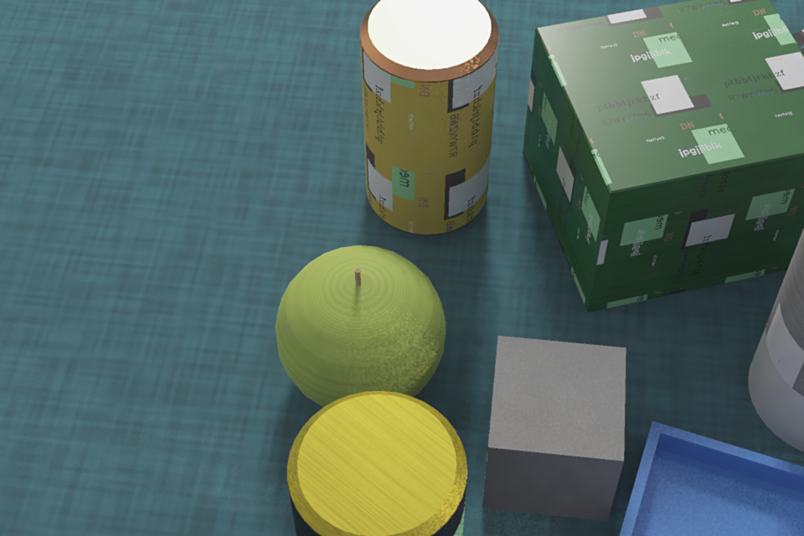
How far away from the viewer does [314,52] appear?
771 mm

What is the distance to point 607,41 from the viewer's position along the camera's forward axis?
63.8 cm

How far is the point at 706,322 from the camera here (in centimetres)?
65.2

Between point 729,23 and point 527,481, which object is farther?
point 729,23

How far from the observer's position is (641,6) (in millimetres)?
793

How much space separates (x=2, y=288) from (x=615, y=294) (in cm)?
31.6

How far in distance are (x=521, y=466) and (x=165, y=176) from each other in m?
0.277

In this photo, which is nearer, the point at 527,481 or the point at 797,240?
the point at 527,481

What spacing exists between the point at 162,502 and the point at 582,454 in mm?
196

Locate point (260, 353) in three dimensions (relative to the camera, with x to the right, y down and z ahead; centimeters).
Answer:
(-7.1, 4.2, 64.2)

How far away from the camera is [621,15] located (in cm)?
64.9

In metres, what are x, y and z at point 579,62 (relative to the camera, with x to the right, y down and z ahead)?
(0.087, -0.101, 0.629)

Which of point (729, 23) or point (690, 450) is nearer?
point (690, 450)

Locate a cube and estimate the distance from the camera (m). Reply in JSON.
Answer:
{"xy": [555, 428], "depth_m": 0.550}

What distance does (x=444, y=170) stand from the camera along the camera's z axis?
0.641 m

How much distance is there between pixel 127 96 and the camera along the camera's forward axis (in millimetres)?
750

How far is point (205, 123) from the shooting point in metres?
0.736

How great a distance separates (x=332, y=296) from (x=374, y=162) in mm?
107
